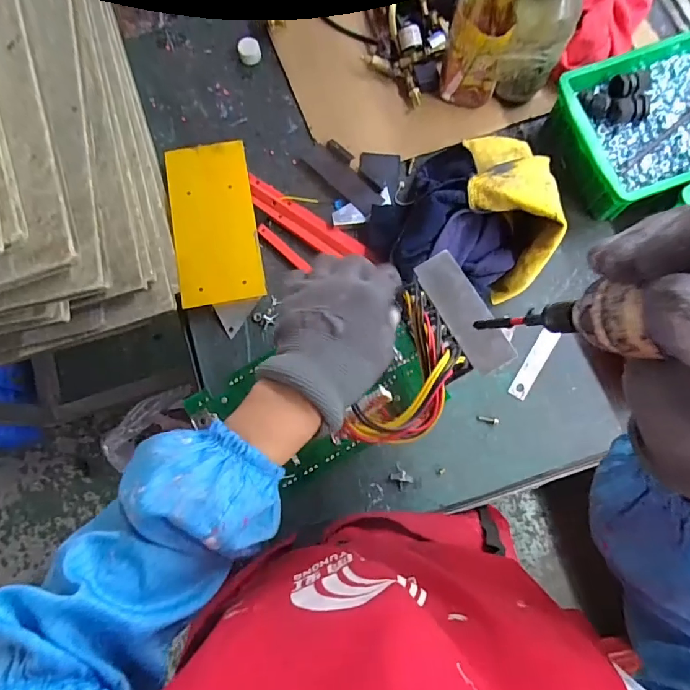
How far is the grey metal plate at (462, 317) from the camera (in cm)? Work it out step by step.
Edge pixels: (429, 258), (500, 368)
Real size ≈ 12.5 cm
Size in pixels = √((500 - 429)² + (368 - 258)²) = 131 px
Focal length ≈ 460 px
Depth = focal length × real size / size in pixels = 460 × 12.5 / 131 = 43.9 cm
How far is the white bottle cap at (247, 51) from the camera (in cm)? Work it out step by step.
Edge pixels: (249, 36), (249, 66)
Real size ≈ 4.3 cm
Size in pixels = 66 - 36 = 30 px
Depth = focal length × real size / size in pixels = 460 × 4.3 / 30 = 65.9 cm
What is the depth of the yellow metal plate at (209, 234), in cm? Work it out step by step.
Edge pixels: (199, 145), (224, 304)
Real size ≈ 20.6 cm
Size in pixels = √((224 - 199)² + (304 - 145)²) = 161 px
Depth = focal length × real size / size in pixels = 460 × 20.6 / 161 = 58.9 cm
